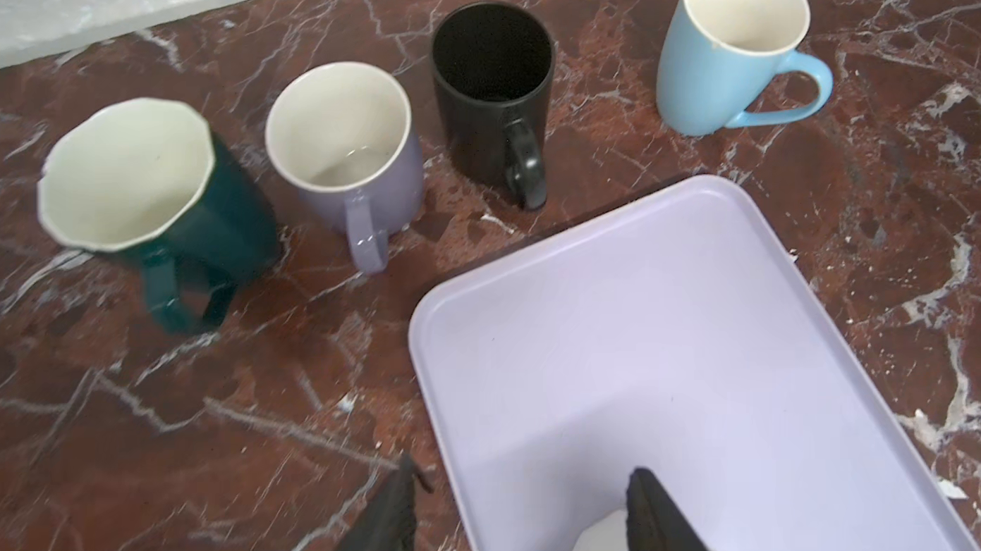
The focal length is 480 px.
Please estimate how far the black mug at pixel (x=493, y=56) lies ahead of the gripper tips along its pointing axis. ~29.9cm
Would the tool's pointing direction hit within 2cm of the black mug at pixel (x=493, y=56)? no
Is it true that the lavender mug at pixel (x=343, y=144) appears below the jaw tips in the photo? no
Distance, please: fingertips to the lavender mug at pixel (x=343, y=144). ~30.8cm
